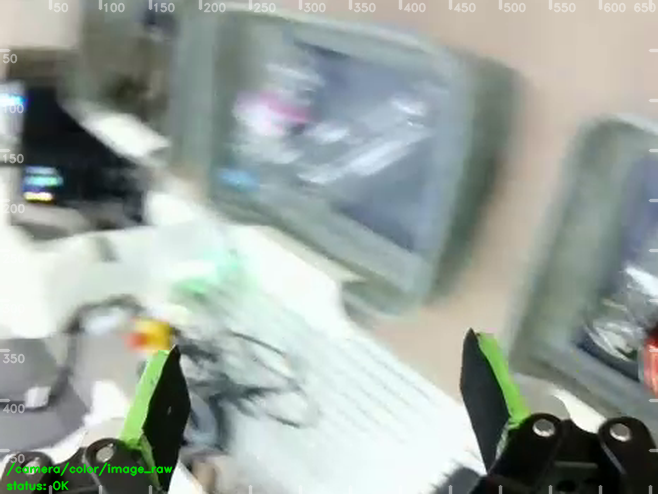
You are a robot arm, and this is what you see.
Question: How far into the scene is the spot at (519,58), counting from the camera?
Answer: approx. 394 mm

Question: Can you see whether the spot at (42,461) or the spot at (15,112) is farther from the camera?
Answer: the spot at (15,112)

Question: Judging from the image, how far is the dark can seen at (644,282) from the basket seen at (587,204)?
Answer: approx. 80 mm

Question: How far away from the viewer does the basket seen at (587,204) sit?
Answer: approx. 346 mm

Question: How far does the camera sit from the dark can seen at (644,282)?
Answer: approx. 350 mm

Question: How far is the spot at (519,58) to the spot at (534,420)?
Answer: approx. 370 mm

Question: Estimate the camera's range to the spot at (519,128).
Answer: approx. 406 mm

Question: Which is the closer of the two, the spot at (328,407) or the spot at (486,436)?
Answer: the spot at (486,436)

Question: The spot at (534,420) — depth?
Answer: approx. 101 mm

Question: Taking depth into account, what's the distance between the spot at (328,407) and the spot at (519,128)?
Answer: approx. 541 mm

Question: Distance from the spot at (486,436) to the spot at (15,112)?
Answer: approx. 1846 mm

